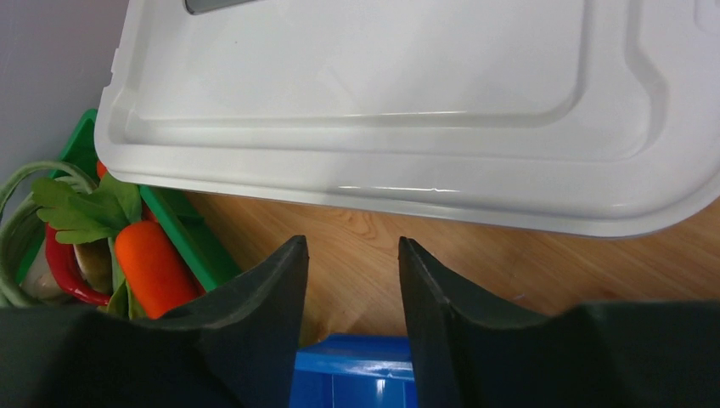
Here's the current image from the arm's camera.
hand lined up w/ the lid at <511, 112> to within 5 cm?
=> No.
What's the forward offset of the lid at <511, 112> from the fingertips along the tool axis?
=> Roughly 0.9 cm.
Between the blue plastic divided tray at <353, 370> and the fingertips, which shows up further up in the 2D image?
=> In the 2D image, the fingertips appear further up.
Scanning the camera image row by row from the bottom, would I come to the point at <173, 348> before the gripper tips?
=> Yes.
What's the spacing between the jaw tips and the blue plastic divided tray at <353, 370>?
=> The blue plastic divided tray at <353, 370> is 8.7 cm away.
